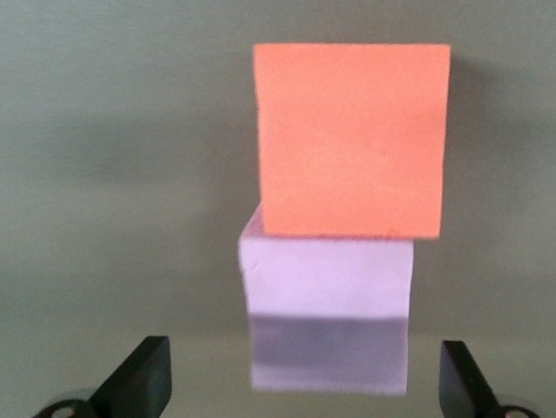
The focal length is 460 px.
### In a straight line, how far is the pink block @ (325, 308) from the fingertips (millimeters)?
approximately 23mm

